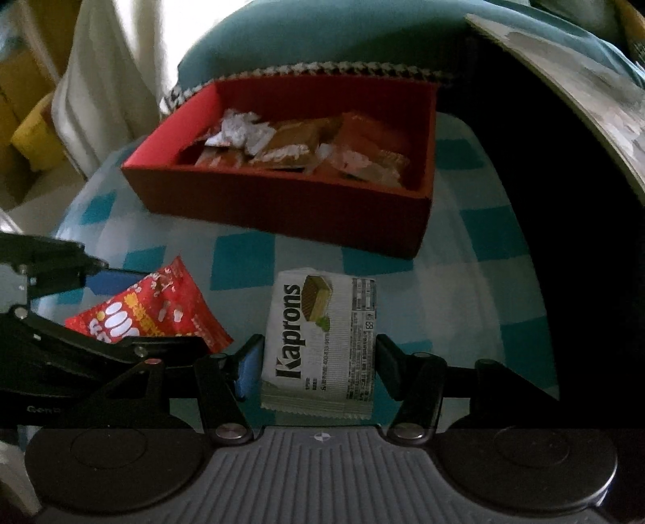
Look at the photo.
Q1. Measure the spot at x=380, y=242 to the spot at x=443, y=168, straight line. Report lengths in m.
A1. Roughly 0.131 metres.

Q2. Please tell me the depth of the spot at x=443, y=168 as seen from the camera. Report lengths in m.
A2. Roughly 0.281 metres.

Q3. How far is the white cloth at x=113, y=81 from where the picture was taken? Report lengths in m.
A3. Roughly 0.313 metres.

